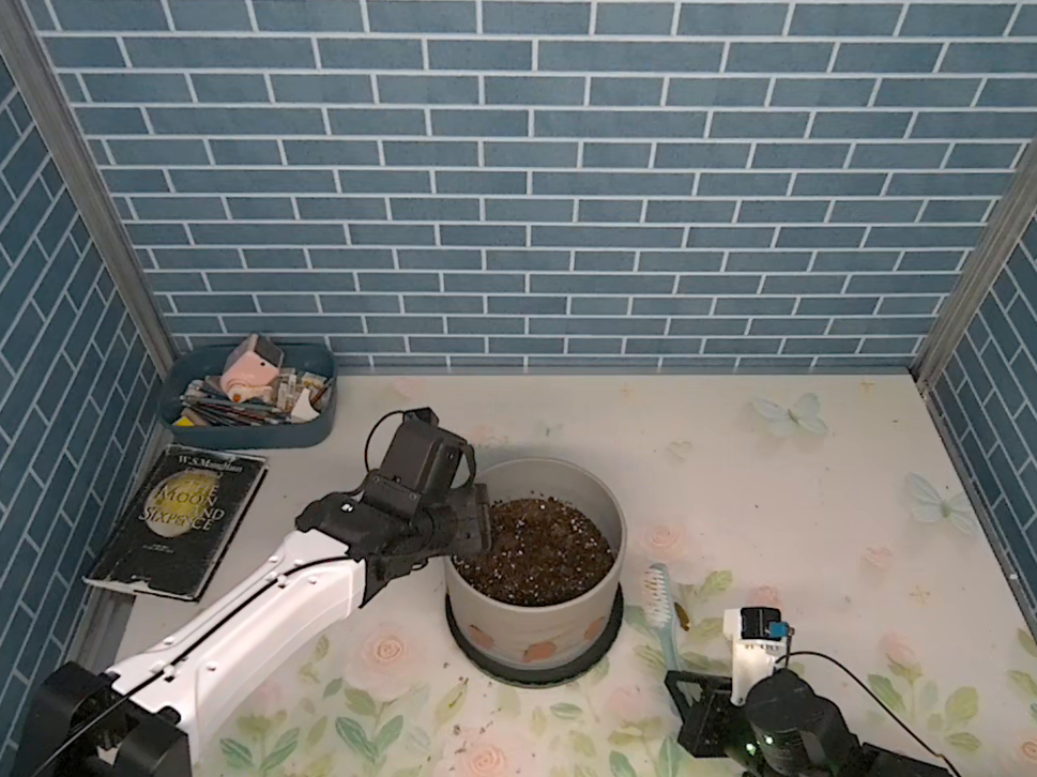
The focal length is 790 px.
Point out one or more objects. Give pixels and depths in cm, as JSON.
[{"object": "black book gold cover", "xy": [174, 534], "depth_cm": 101.9}, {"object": "teal stationery tray", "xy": [219, 398], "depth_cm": 115.0}]
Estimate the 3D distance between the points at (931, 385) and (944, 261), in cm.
23.5
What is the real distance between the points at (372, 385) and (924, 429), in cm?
84.1
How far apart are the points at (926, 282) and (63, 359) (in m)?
1.172
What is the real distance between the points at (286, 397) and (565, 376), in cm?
43.2
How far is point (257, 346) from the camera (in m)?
1.126
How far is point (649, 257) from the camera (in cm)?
110.0
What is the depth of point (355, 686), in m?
0.916
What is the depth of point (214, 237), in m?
1.081
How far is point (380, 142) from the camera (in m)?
0.978
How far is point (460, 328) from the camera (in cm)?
120.8
